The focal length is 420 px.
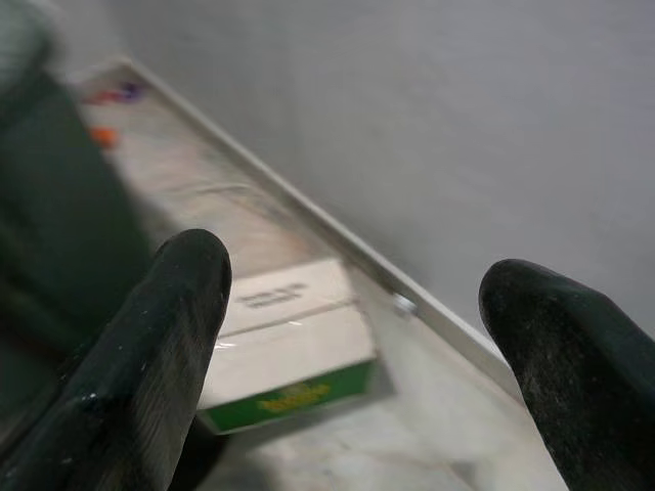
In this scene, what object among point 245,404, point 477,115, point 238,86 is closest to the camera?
point 477,115

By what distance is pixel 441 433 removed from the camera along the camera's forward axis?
0.757 meters

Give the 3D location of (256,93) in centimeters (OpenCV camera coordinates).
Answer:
(-15.2, -31.2, 84.6)

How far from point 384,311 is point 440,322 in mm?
122

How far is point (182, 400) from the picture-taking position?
0.072m

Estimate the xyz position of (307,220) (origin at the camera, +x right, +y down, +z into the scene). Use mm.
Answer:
(-55, -61, 994)

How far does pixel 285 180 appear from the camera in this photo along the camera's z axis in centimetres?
98.6

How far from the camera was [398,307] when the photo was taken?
0.859 metres

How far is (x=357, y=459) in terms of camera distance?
2.433ft

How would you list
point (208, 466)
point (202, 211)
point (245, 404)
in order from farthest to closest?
point (202, 211) → point (208, 466) → point (245, 404)

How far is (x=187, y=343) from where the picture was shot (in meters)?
0.072

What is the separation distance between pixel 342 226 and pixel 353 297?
9.29 inches

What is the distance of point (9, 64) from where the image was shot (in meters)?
0.434

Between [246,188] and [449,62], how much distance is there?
0.725m

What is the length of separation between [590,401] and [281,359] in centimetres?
60.6

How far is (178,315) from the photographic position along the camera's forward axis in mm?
67

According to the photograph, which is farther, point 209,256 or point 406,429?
point 406,429

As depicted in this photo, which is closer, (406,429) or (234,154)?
(406,429)

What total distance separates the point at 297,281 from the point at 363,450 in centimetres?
33.2

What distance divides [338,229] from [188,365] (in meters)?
0.839

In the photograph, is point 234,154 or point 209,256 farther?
point 234,154

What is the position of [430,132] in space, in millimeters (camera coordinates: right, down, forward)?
(132, -151, 549)

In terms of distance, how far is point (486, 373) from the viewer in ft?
2.611
